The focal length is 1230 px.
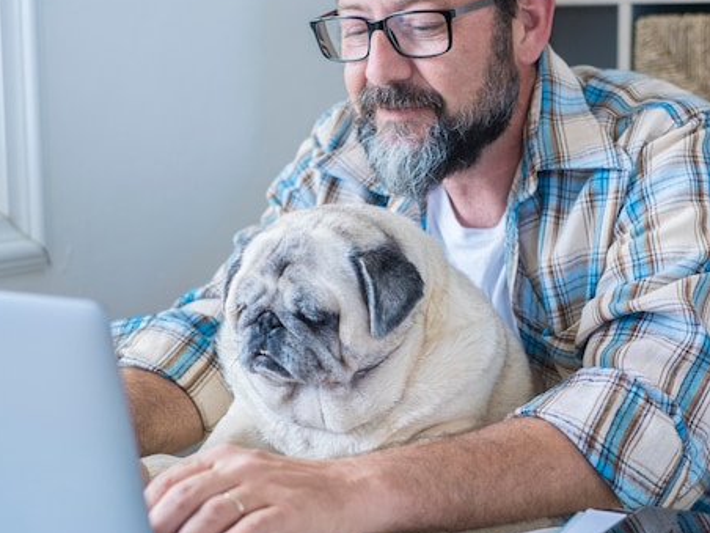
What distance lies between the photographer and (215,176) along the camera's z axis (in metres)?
2.23

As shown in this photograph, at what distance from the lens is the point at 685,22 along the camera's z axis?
223 cm

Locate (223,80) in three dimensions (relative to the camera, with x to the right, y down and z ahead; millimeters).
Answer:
(-235, -332, 2217)

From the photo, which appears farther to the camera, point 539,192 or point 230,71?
point 230,71

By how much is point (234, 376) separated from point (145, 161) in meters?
0.85

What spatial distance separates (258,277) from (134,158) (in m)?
0.92

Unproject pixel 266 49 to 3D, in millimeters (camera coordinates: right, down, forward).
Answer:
(-165, -404, 2302)

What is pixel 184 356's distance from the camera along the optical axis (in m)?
1.50

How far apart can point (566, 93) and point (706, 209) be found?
0.26m

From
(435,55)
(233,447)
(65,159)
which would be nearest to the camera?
(233,447)

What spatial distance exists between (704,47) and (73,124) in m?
1.13

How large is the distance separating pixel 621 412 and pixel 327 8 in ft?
4.68

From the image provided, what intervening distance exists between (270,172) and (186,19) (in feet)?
1.21

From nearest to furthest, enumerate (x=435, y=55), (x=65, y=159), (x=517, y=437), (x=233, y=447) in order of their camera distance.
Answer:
(x=233, y=447) → (x=517, y=437) → (x=435, y=55) → (x=65, y=159)

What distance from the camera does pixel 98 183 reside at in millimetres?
1983

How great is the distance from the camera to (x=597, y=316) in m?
1.34

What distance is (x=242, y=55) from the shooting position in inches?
88.7

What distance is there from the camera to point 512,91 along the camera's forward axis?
1.55 meters

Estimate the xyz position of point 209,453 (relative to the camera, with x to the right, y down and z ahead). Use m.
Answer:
(-0.11, 0.14, 0.95)

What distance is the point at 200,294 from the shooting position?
166 cm

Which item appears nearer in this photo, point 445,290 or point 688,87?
point 445,290

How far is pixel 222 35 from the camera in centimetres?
220

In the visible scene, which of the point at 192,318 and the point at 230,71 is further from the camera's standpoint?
the point at 230,71
